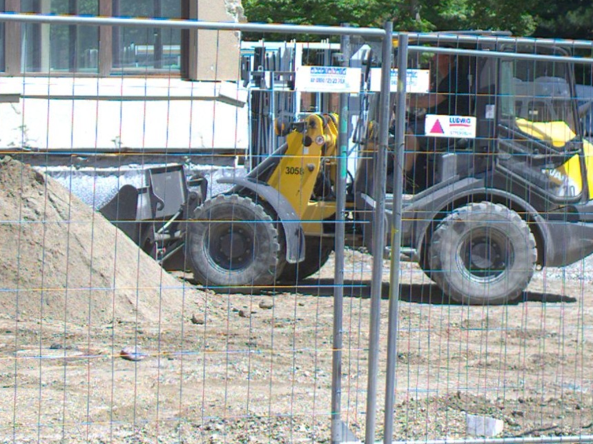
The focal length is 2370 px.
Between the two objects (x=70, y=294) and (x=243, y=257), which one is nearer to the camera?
(x=70, y=294)

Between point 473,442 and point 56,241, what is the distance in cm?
757

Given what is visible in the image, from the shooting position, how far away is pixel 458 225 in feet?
69.6

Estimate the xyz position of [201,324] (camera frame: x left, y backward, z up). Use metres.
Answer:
(0.76, -19.02, -0.82)

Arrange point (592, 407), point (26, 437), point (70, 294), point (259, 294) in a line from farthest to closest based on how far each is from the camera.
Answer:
point (259, 294) → point (70, 294) → point (592, 407) → point (26, 437)

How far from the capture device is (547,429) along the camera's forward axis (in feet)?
41.8

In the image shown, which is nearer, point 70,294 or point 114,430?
point 114,430

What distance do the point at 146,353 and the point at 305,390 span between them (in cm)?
161

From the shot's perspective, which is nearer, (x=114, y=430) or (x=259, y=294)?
(x=114, y=430)

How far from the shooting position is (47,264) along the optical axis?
1900cm

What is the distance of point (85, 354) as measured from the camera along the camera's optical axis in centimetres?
1568

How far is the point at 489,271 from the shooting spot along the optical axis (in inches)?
839

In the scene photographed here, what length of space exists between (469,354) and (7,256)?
411 centimetres

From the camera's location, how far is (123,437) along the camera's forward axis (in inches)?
485

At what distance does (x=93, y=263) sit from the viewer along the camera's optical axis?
754 inches

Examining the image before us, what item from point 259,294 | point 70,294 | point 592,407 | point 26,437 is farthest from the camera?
point 259,294

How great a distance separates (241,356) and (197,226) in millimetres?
6759

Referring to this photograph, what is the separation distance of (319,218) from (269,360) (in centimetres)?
610

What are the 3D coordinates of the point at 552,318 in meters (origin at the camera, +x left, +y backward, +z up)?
(-2.20, -20.38, -0.82)

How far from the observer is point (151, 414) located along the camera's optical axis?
42.4 feet

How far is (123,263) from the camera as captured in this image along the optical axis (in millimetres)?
19298

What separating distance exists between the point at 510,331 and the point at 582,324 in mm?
1344

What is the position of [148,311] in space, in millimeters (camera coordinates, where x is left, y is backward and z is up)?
(1186, -18944, -716)
